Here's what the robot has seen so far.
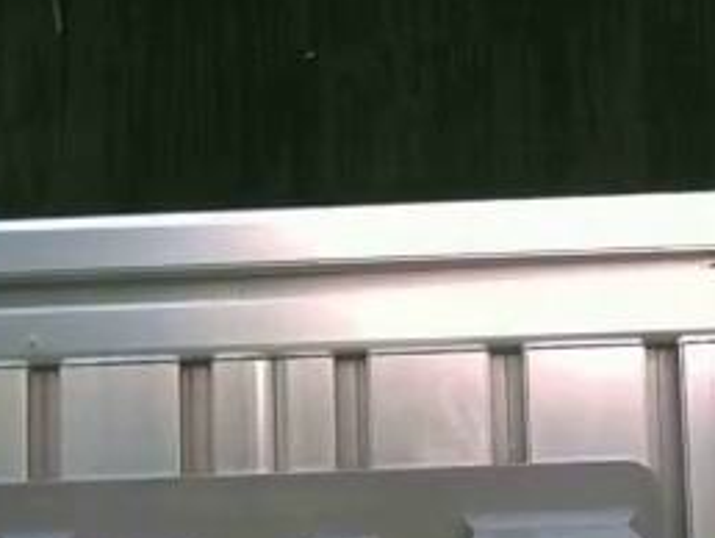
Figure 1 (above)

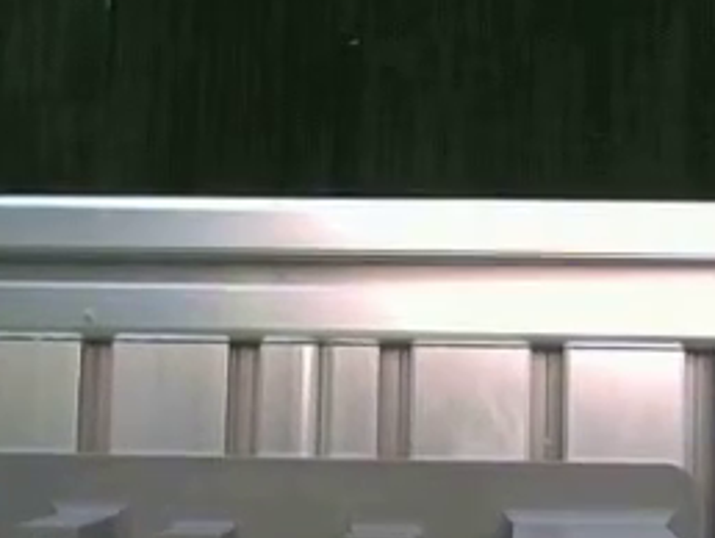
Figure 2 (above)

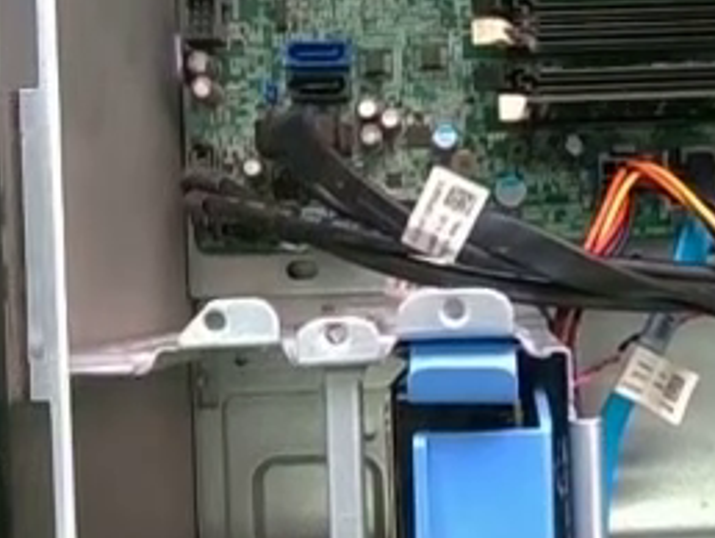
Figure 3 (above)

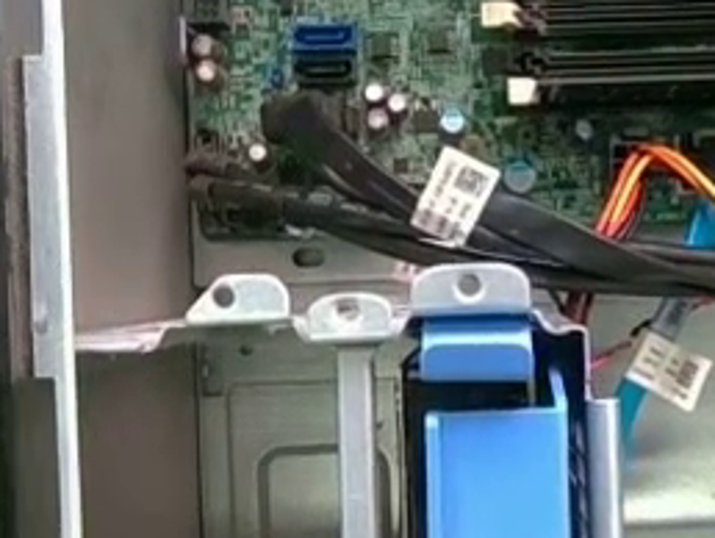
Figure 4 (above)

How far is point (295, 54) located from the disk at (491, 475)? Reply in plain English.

It's about 6.7 inches.

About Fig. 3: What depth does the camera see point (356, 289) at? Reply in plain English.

12.5 inches from the camera.

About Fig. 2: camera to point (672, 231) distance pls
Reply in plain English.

Around 10.8 inches.

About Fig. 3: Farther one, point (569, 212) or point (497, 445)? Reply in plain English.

My answer is point (569, 212).

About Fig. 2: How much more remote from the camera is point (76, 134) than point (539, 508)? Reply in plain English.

33.7 inches more distance.

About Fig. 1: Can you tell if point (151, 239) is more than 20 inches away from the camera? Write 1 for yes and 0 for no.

0

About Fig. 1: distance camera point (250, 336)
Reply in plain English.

The depth is 11.0 inches.

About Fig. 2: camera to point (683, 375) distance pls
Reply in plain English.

Maybe 10.8 inches.

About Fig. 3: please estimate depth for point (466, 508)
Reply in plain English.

About 6.4 inches.

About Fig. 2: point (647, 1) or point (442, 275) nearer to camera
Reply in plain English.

That would be point (442, 275).

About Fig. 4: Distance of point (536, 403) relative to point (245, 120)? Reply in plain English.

About 6.4 inches apart.

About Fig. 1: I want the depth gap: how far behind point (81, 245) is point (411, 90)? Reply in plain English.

30.4 inches behind.

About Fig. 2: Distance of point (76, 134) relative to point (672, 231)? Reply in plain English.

Roughly 36.5 inches.

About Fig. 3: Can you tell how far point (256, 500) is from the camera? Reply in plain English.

I'd say 12.7 inches.

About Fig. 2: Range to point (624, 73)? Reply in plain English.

I'd say 40.9 inches.

